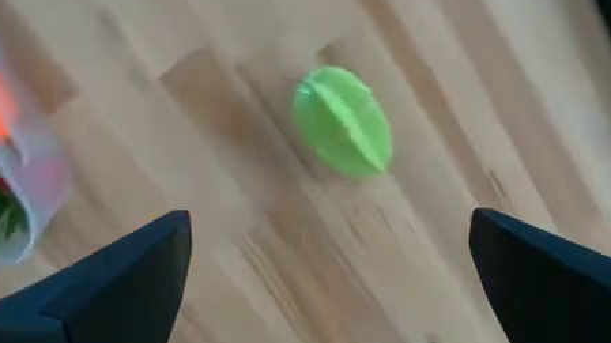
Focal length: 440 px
In the depth comparison of point 87,263 and point 342,149, the closer one is point 87,263.
The range from the camera to point 528,272 is 86 millimeters.
Point 588,27 has a depth from the camera of 315 millimeters.
Point 467,64 is at a depth of 306 millimeters.
The distance between the lens and point 396,117 is 308 millimeters.
The estimated depth of point 144,166 from the camera is 286 millimeters.
Taking depth into account, point 528,272 and point 342,149 are 188 millimeters apart.
